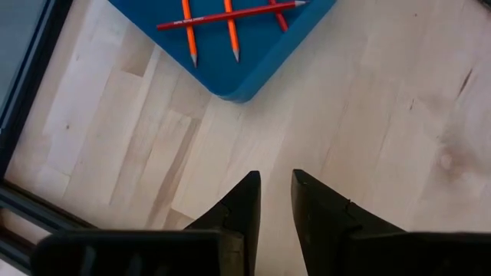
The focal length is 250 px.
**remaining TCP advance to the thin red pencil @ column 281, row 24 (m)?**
0.205

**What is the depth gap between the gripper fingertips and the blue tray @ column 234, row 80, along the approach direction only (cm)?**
19.2

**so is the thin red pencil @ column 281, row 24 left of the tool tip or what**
No.

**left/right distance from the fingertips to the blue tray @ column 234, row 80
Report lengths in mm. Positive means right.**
-26

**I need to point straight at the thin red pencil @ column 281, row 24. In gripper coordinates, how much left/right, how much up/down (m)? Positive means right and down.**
(0.027, -0.083)

